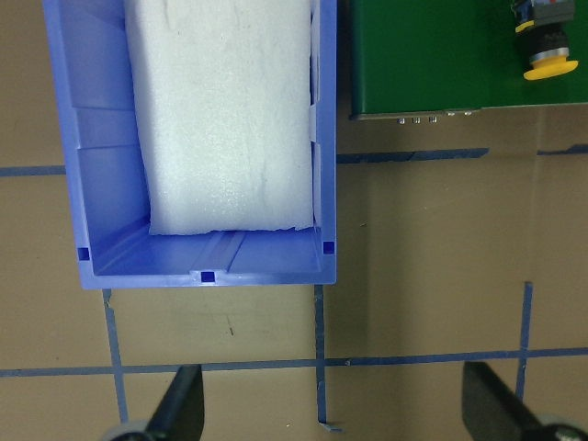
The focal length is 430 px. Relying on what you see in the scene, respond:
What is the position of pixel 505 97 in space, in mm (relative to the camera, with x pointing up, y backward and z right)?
(108, -368, 181)

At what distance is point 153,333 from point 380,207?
299 mm

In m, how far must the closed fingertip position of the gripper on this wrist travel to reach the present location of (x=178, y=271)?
0.214

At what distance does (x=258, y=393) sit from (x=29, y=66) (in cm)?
43.8

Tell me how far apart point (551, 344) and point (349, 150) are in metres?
0.336

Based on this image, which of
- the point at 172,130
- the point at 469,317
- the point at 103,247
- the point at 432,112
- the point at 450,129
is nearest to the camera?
the point at 103,247

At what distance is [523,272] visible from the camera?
48.5 cm

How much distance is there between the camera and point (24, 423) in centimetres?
52.3

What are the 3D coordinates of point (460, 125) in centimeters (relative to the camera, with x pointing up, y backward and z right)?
(10.2, -44.8, 17.3)

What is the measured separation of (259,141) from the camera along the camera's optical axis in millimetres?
416

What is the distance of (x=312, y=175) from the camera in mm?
421

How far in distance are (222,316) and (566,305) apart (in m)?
0.400

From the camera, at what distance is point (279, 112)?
0.410m

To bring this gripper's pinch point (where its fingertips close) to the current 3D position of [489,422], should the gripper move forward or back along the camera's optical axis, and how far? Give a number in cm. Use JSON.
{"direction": "back", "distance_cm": 3.6}

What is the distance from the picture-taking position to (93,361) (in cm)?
50.5

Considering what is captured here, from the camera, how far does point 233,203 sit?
42.9 cm

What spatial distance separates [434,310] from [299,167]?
0.763 ft

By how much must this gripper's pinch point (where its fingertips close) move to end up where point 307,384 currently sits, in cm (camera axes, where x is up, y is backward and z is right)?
(-13.8, -35.4, 0.1)

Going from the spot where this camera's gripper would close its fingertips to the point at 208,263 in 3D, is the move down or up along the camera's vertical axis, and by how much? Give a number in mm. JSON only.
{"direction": "up", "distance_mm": 23}

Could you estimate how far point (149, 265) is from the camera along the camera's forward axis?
359 mm

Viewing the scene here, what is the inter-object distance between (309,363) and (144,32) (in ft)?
1.294

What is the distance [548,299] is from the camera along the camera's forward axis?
0.493 metres

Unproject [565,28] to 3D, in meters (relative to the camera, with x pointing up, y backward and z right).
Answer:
(0.164, -0.358, 0.227)

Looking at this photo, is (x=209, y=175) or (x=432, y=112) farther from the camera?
(x=209, y=175)

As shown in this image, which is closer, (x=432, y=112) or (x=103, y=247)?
(x=103, y=247)

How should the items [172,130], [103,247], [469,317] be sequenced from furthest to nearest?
[469,317] → [172,130] → [103,247]

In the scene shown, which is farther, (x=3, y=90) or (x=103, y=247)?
(x=3, y=90)
